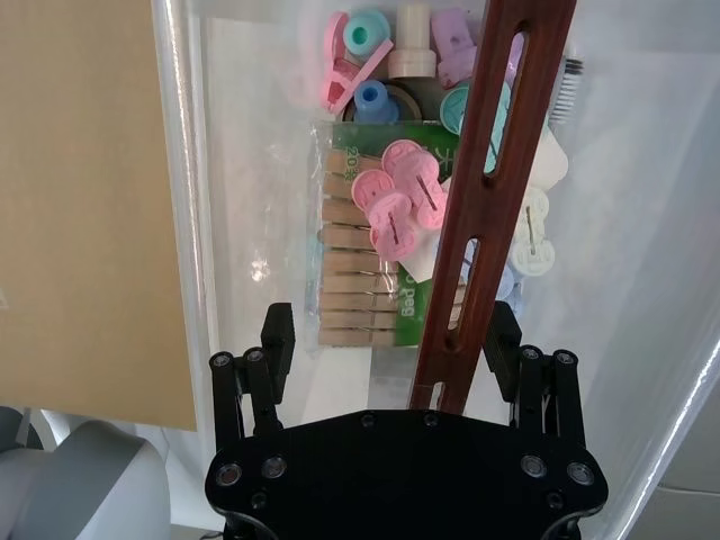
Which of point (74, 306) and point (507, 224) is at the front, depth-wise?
Point (507, 224).
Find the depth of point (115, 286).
402 millimeters.
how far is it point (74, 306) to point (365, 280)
301 millimeters.
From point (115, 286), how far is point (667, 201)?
442 millimeters.
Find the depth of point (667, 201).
281 millimeters.
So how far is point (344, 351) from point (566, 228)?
175 millimeters.
